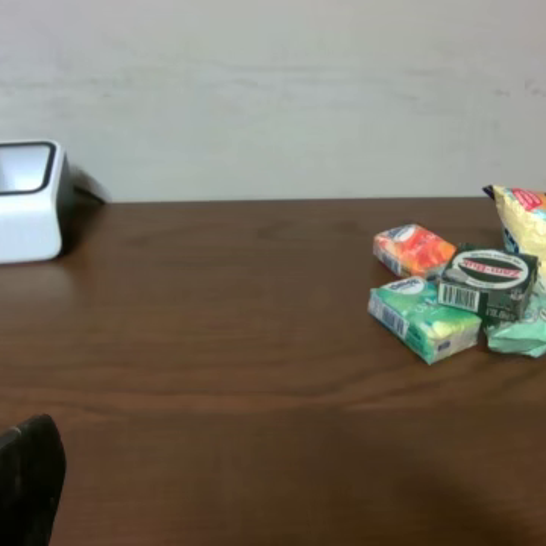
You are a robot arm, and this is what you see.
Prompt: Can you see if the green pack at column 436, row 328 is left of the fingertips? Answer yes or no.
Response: No.

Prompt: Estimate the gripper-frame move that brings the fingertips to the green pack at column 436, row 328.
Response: Right 9.6 cm, then down 11.5 cm, then forward 23.6 cm.

